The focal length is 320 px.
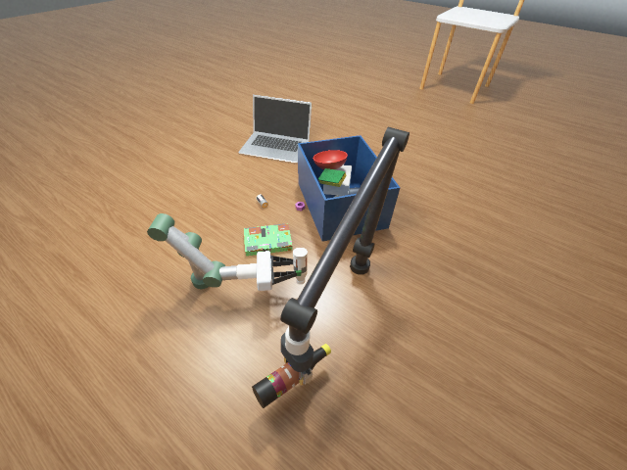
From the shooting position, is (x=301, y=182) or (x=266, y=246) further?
(x=301, y=182)

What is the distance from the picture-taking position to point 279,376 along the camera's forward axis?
0.813 m

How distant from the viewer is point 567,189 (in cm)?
157.7

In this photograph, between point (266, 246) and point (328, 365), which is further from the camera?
point (266, 246)

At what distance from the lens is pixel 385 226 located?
134.2 cm

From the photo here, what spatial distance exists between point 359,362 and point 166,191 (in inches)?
45.39

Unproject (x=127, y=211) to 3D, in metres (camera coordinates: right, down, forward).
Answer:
(-0.817, -0.106, 1.391)

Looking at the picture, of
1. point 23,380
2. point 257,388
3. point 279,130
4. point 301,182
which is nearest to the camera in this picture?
point 257,388

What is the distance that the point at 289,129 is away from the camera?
5.906ft

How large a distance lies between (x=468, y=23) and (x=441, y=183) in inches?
46.74

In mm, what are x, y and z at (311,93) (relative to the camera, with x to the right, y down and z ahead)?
(-18, -1024, 2286)

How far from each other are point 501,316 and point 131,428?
3.821ft

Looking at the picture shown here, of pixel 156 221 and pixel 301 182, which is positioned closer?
pixel 156 221

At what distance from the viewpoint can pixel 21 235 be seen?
1277mm

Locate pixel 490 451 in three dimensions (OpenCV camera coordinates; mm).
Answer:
(453, 556, 809)

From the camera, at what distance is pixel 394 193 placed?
1210 millimetres

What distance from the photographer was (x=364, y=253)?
1.098 meters

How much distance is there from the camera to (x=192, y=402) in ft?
2.856

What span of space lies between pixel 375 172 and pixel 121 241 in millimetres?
1047

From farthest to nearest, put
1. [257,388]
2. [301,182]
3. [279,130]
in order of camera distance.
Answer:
[279,130] > [301,182] > [257,388]

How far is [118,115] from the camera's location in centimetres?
199.2

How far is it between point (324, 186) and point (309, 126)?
0.580m

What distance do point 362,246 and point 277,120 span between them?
104.4 cm
